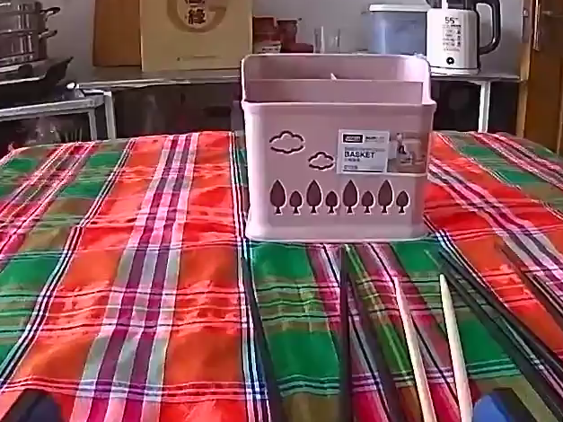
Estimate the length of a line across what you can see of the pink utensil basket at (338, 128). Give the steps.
Actual span ≈ 13.9 cm
Opposite edges: (247, 148), (428, 148)
Span in pixels = 428 - 247 = 181 px
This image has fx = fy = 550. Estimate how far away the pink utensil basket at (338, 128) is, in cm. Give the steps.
Distance = focal length * actual span / span in pixels = 550 * 13.9 / 181 = 42.2 cm
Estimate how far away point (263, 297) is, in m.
0.35
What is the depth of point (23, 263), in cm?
39.6
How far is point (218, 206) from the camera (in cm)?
50.1
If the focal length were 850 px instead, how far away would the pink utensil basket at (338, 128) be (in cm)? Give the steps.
Distance = focal length * actual span / span in pixels = 850 * 13.9 / 181 = 65.3 cm
